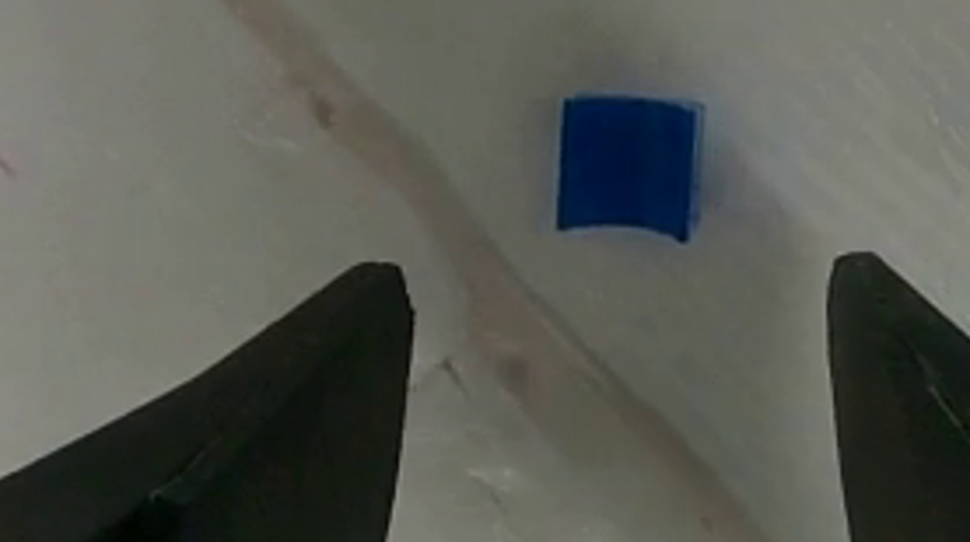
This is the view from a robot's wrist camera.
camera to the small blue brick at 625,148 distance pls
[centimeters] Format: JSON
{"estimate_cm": 16.4}
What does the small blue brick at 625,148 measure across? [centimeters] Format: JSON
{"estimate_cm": 1.6}
